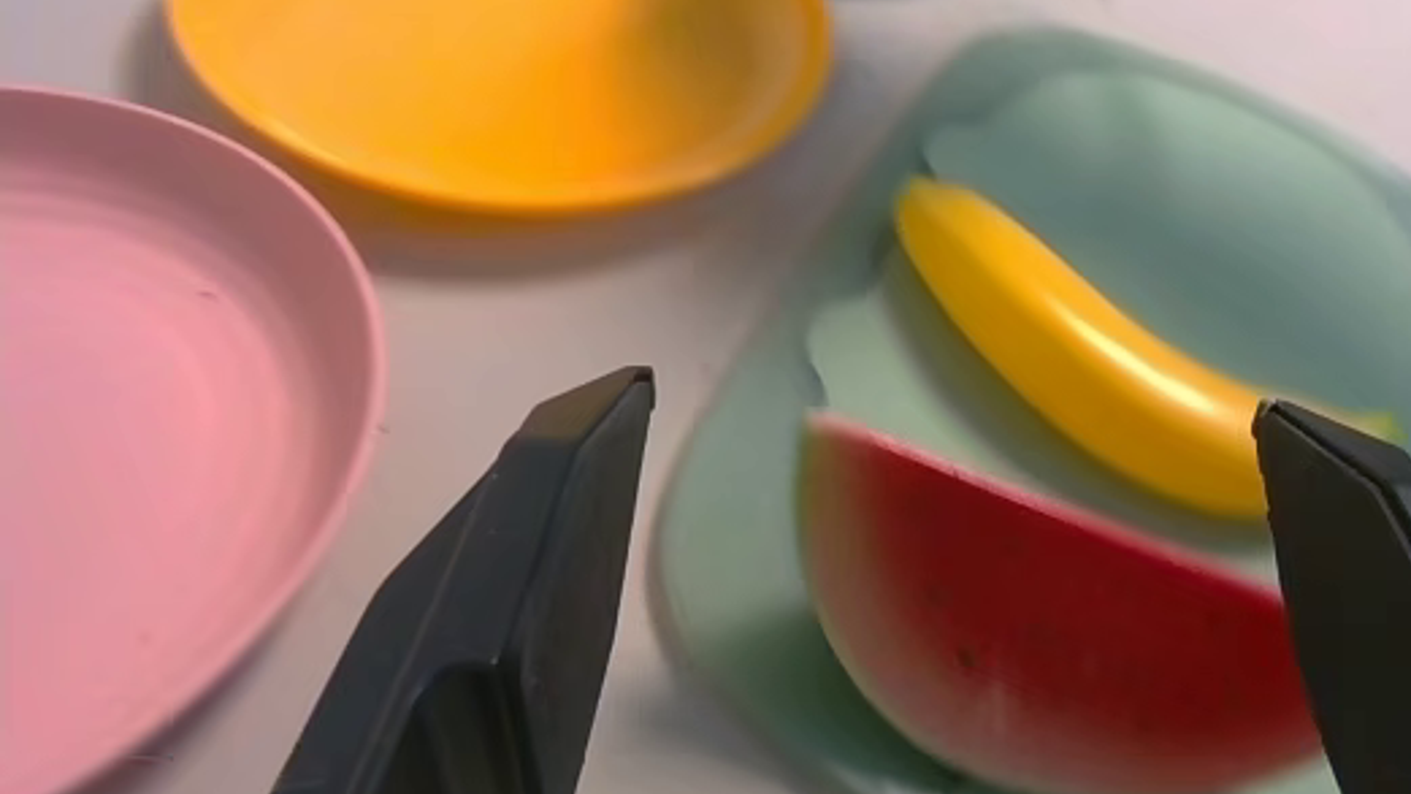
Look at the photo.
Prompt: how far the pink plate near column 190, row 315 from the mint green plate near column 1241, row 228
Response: Approximately 32.9 cm.

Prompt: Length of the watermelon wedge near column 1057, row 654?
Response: Best guess, 10.7 cm.

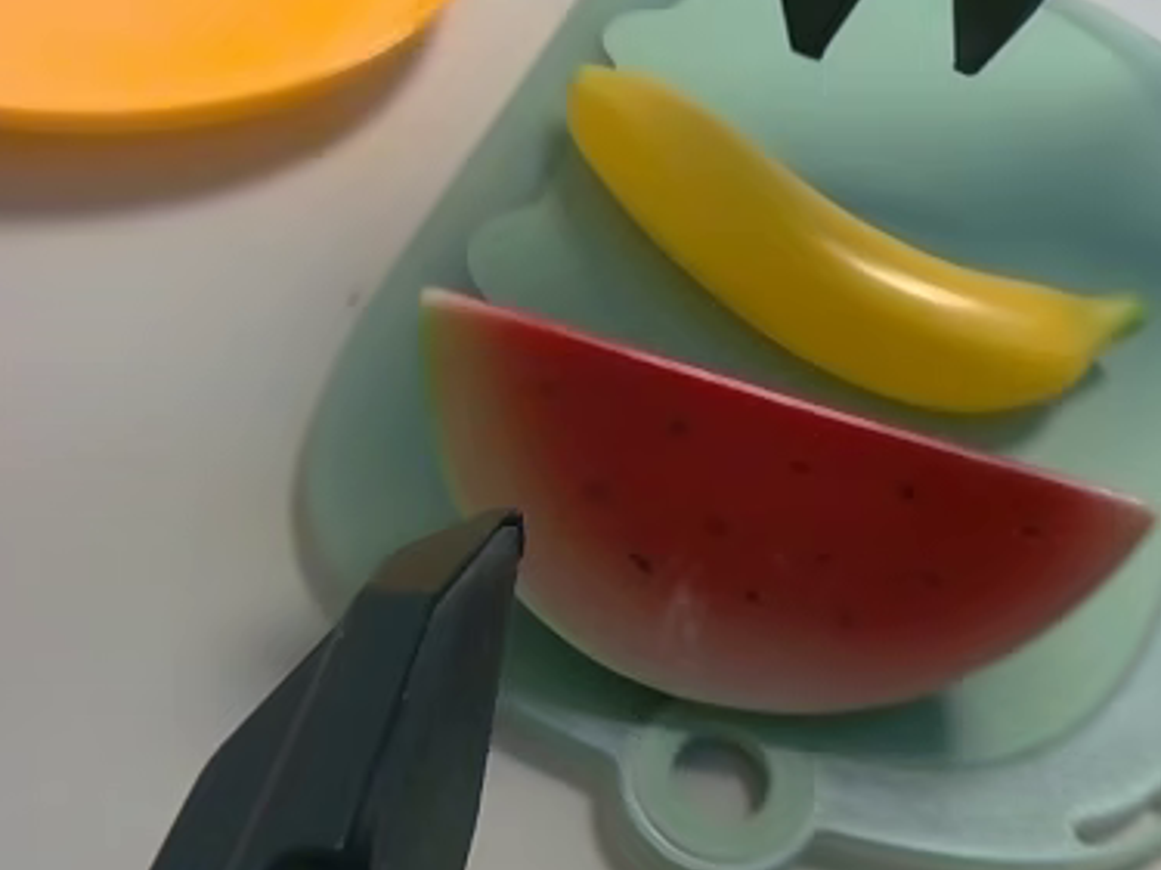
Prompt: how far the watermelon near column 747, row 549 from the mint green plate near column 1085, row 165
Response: Approximately 23.1 cm.

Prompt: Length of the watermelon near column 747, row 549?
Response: Best guess, 11.1 cm.

